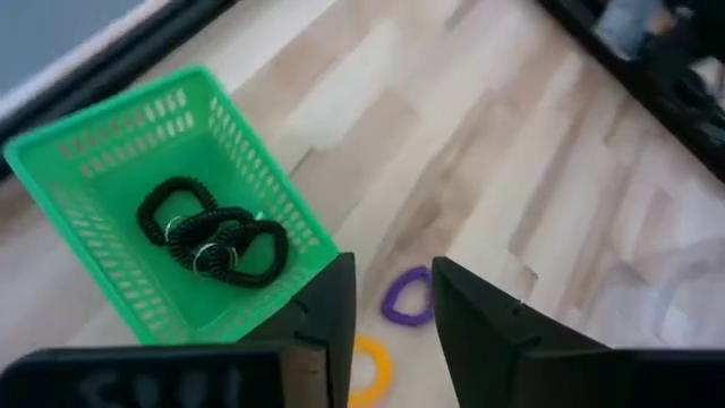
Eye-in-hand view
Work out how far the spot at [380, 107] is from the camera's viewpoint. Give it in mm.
329 millimetres
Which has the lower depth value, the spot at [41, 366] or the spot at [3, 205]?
the spot at [41, 366]
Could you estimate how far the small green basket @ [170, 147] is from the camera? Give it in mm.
262 millimetres
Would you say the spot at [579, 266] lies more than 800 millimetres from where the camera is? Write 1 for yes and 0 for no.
0
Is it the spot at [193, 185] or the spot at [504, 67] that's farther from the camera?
the spot at [504, 67]
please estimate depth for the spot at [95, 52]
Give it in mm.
254 millimetres
